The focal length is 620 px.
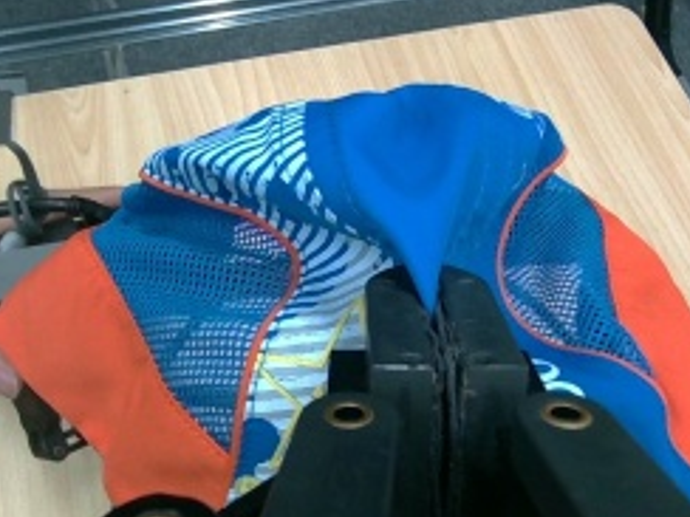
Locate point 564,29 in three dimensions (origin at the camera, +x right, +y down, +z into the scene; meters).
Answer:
(0.190, -0.198, 0.528)

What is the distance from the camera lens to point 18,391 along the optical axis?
0.935 feet

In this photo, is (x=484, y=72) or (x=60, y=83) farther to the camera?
(x=60, y=83)

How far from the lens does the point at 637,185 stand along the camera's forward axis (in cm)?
46.5

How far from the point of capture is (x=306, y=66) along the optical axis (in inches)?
19.11

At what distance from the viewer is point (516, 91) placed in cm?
49.4

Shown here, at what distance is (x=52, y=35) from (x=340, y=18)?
0.574m

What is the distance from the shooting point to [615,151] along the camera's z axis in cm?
47.7

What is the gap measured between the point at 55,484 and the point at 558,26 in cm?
51.1

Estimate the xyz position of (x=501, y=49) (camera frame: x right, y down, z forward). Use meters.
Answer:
(0.132, -0.174, 0.512)

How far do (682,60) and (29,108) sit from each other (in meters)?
1.380

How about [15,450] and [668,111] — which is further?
[668,111]

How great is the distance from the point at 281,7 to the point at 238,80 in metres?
0.914

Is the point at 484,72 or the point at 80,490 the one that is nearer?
the point at 80,490

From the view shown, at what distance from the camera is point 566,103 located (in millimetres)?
493

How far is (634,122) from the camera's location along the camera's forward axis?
491mm

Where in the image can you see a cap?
[408, 207]

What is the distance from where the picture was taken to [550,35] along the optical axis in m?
0.524
